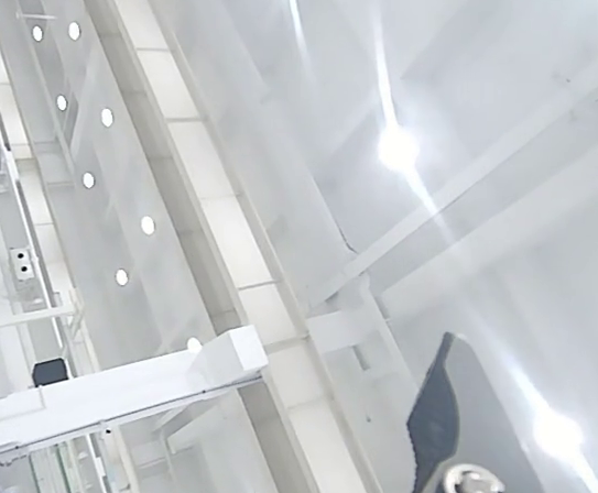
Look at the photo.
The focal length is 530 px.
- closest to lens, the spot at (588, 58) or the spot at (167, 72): The spot at (588, 58).
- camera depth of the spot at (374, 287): 504 centimeters.
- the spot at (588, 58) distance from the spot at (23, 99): 660 centimeters.
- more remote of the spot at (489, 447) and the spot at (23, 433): The spot at (23, 433).
